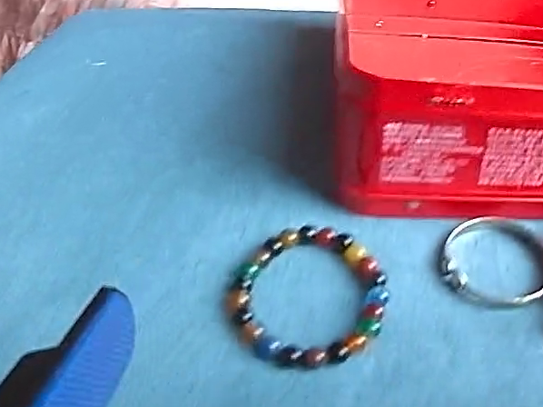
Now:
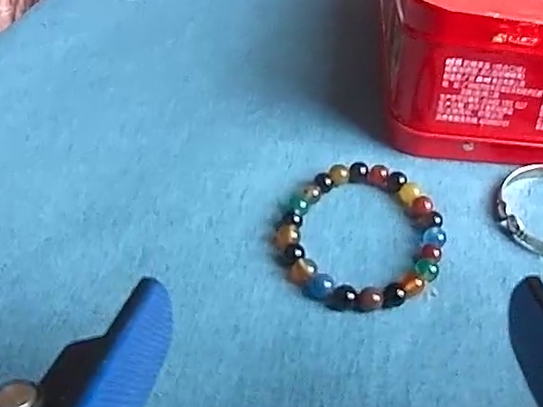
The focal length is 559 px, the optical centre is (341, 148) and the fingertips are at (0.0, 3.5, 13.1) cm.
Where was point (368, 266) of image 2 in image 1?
[314, 326]
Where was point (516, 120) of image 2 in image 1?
[459, 176]
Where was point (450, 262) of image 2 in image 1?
[394, 318]
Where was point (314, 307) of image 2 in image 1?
[263, 366]
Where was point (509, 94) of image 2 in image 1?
[450, 152]
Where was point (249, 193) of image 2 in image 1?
[204, 260]
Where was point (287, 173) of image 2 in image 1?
[240, 239]
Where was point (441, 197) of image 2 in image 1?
[387, 255]
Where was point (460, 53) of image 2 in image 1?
[399, 117]
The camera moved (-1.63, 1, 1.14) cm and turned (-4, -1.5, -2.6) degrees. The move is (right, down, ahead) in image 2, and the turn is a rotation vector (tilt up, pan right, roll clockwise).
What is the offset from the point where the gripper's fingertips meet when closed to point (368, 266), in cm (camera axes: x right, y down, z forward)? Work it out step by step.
In image 1: (314, 326)
Lens distortion: small
Without the rotation = (314, 326) rotated by (4, 1.5, 2.6) degrees = (322, 283)
Disparity in x = 322 − 368 = -46 px
Pixels from centre = 322 − 341 = -19 px
Depth = (focal length × move right − pixels from centre × move ahead) ÷ disparity = (559 × (-1.63) − (-19) × 1.14) ÷ (-46) = (-911.17 − (-21.66)) ÷ (-46) = -889.51 ÷ (-46) = 19.3 cm
Right of the camera = (x − centre x) × depth ÷ focal length = (368 − 341) × 19.3 ÷ 559 = 0.9 cm
Down from the camera = (y − centre y) × depth ÷ focal length = (266 − 148) × 19.3 ÷ 559 = 4.1 cm
From the fingertips = (right, down, depth) − fingertips = (0.9, 4.1, 19.3) − (0.0, 3.5, 13.1) = (0.9, 0.6, 6.2) cm
Between the fingers? no
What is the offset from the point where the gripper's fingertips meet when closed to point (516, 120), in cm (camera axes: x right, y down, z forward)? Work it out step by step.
In image 1: (459, 176)
Lens distortion: too large to triangulate
Estimated depth ≈ 22.5 cm
Right of the camera ≈ 7.3 cm
Down from the camera ≈ -1.2 cm
From the fingertips = (right, down, depth) − fingertips = (7.3, -1.2, 22.5) − (0.0, 3.5, 13.1) = (7.3, -4.7, 9.4) cm
Between the fingers? no
